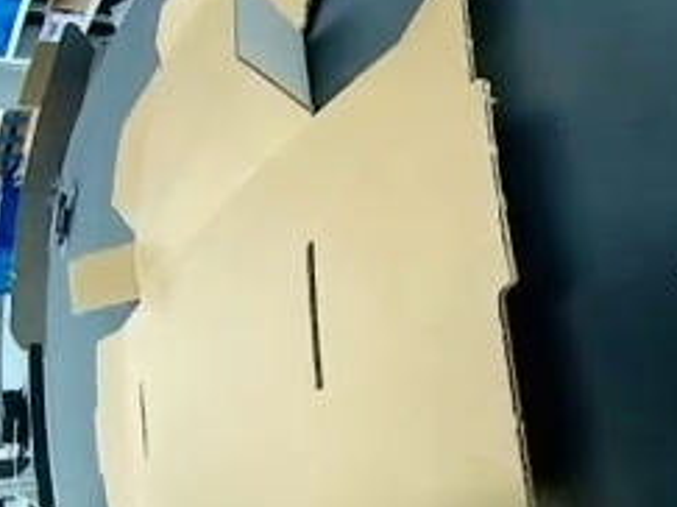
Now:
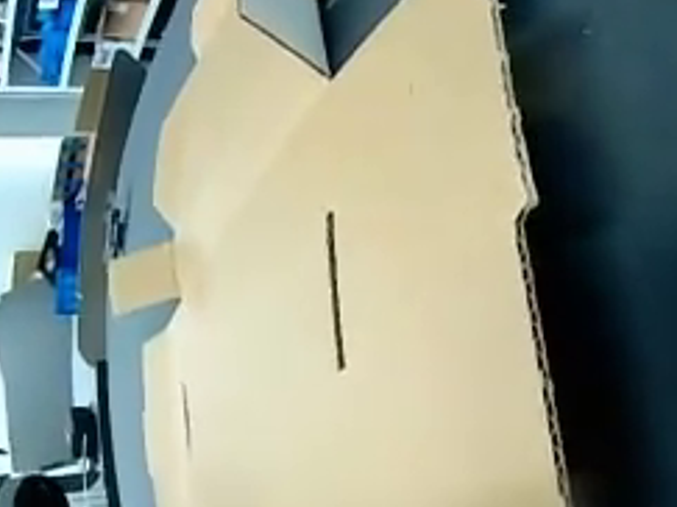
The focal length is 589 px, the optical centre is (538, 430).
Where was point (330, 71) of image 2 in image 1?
[313, 106]
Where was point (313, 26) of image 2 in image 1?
[298, 59]
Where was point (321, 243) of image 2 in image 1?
[301, 271]
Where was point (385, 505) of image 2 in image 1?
out of view
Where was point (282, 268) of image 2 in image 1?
[261, 284]
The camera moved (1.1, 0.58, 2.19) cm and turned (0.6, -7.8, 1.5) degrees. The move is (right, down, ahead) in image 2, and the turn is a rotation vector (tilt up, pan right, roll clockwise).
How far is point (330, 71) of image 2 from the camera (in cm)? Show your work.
Match in image 1: (313, 106)
Lens distortion: too large to triangulate
Depth ≈ 14.8 cm
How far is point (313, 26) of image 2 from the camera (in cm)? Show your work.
Match in image 1: (298, 59)
Lens distortion: too large to triangulate
Depth ≈ 14.3 cm
